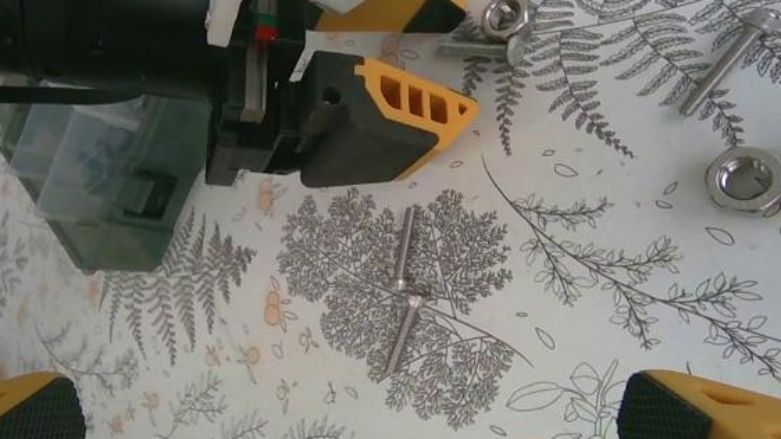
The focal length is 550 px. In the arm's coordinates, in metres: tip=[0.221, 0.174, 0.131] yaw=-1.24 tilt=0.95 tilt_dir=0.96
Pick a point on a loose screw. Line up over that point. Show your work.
Loose screw: pixel (730, 59)
Going straight down, the gripper lands at: (575, 370)
Error right in the picture ≈ 0.058 m
Error up in the picture ≈ 0.092 m
Picture right, in the arm's axes = (cos(yaw), sin(yaw)) = (cos(-1.24), sin(-1.24)) = (0.325, -0.946)
Picture up, in the arm's axes = (-sin(yaw), cos(yaw)) = (0.946, 0.325)
Move = error right · picture right + error up · picture up = 0.058 · (0.325, -0.946) + 0.092 · (0.946, 0.325) = (0.106, -0.025) m
Goal = tip + move = (0.221, 0.174) + (0.106, -0.025) = (0.327, 0.149) m
Length of the move = √(0.106² + (-0.025)²) = 0.109 m
Lined up before the move (within 0.02 m)? 0.109 ≥ 0.02, so no
